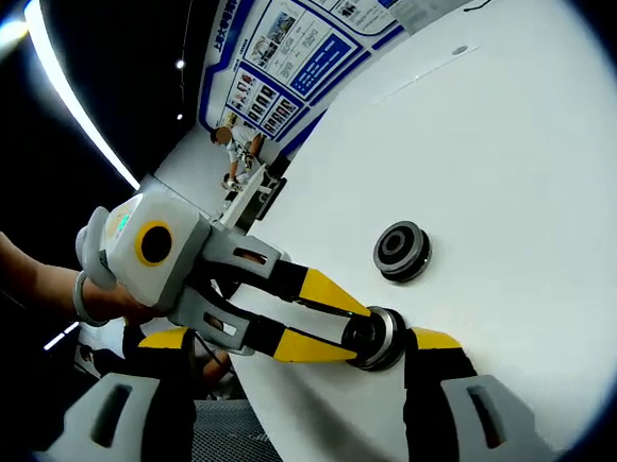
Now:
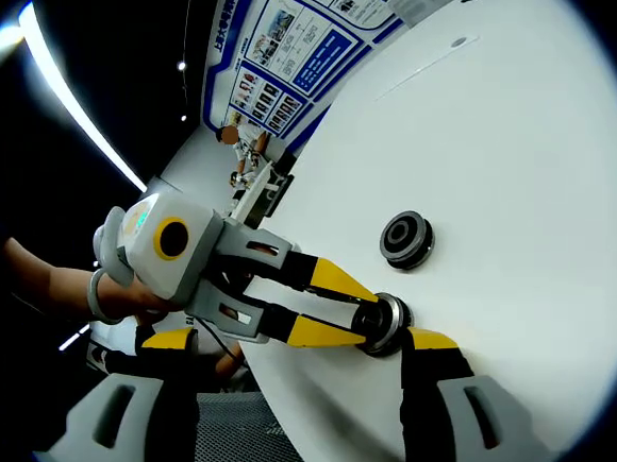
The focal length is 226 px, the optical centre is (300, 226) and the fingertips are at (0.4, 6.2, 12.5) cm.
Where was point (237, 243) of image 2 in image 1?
[224, 250]
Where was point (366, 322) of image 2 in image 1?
[357, 337]
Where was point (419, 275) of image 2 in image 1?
[415, 287]
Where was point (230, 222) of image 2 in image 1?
[217, 227]
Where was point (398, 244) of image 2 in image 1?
[393, 256]
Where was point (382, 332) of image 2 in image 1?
[375, 348]
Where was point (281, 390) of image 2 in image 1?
[269, 401]
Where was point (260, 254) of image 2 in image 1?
[247, 262]
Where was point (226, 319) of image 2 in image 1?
[210, 329]
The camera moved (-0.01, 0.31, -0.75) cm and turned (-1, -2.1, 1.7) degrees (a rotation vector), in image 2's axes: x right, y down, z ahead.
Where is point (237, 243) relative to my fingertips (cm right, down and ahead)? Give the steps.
In image 1: (224, 250)
Lens distortion: small
Without the rotation = (224, 250) rotated by (1, 2.1, -1.7) degrees = (234, 248)
Shift in y = 248 - 243 = 5 px, too small to triangulate
Depth: about 16.5 cm
Right of the camera = (x - centre x) * depth / focal length = (237 - 300) * 16.5 / 226 = -4.6 cm
Down from the camera = (y - centre y) * depth / focal length = (243 - 226) * 16.5 / 226 = 1.2 cm
From the fingertips = (right, down, depth) - fingertips = (-4.6, 1.2, 16.5) - (0.4, 6.2, 12.5) = (-5.0, -5.0, 4.0) cm
Is that point where the fingertips would close? no
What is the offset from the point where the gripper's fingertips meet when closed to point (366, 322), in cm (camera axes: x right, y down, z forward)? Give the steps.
In image 1: (357, 337)
Lens distortion: too large to triangulate
Depth: about 13.3 cm
Right of the camera: about 4.3 cm
Down from the camera: about 6.2 cm
From the fingertips = (right, down, depth) - fingertips = (4.3, 6.2, 13.3) - (0.4, 6.2, 12.5) = (3.9, 0.0, 0.8) cm
Is that point where the fingertips would close? maybe
